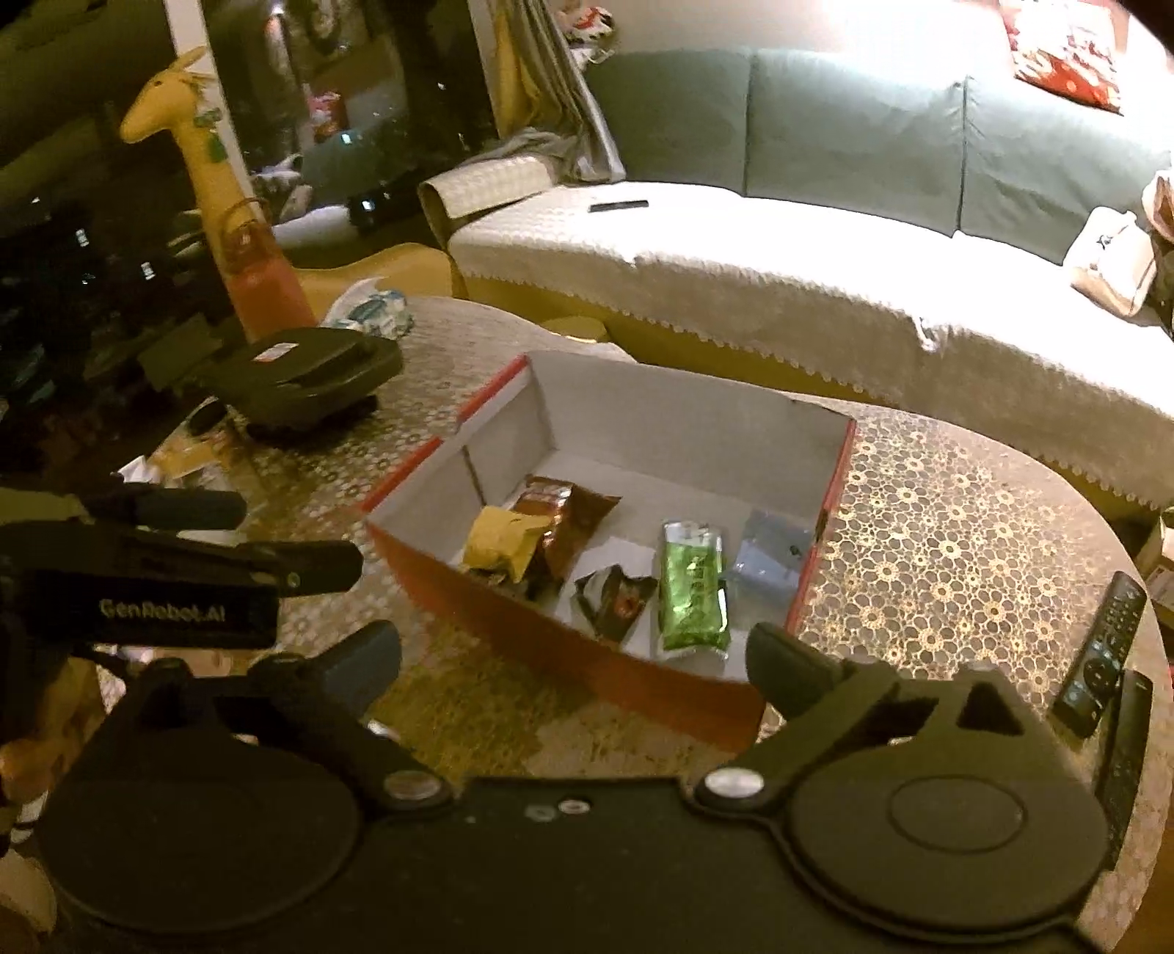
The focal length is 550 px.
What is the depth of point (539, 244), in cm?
122.6
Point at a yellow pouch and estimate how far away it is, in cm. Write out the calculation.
Pixel: (503, 538)
Opposite edges: (498, 568), (516, 512)
Size in the image = √((516 - 498)² + (568 - 512)²) = 59 px
True size ≈ 4.2 cm
Distance = focal length × true size / size in the image = 550 × 4.2 / 59 = 39.2 cm
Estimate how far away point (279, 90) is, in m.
2.616
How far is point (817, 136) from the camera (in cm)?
111.4
